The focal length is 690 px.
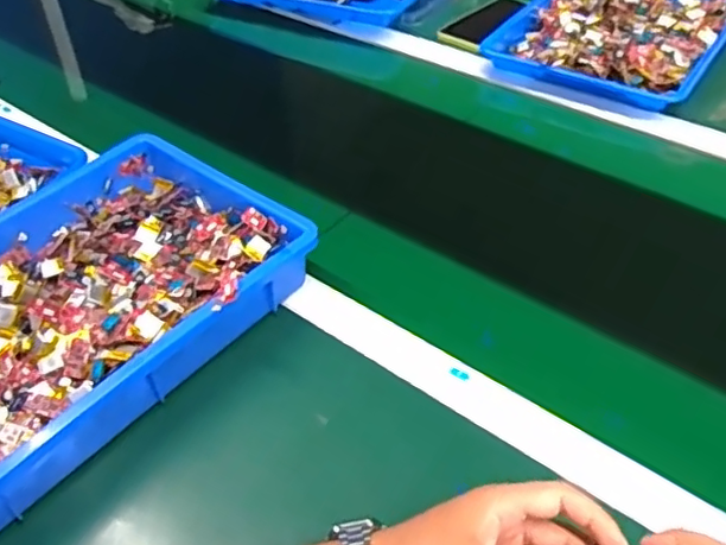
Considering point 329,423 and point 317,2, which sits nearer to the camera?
point 329,423

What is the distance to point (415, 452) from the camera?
0.50m

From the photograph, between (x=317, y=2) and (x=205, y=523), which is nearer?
(x=205, y=523)

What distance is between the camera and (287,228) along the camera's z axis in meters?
0.59

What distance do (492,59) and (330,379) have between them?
510 mm

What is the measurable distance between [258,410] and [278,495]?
2.77 inches

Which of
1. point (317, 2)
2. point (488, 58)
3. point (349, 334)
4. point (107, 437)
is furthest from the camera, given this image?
point (317, 2)

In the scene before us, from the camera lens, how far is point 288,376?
1.763 feet

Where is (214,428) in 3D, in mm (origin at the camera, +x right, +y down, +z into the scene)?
(-112, 117, 509)

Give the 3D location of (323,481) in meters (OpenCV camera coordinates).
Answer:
(-0.029, 0.147, 0.480)

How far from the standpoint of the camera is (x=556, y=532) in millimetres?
399

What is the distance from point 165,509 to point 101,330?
0.15 metres

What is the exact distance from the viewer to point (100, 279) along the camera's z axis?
0.58 metres

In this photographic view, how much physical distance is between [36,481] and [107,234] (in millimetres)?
254

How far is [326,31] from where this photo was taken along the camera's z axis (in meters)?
0.99

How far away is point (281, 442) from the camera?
0.50 meters

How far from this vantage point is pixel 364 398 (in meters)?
0.52

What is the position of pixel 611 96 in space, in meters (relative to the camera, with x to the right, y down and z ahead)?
(0.275, -0.194, 0.796)

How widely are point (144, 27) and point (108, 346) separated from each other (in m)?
0.93

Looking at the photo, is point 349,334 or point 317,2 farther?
point 317,2

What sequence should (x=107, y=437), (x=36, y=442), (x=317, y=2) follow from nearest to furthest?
(x=36, y=442)
(x=107, y=437)
(x=317, y=2)

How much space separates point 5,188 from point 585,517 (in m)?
0.61

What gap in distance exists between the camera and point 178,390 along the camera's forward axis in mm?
529
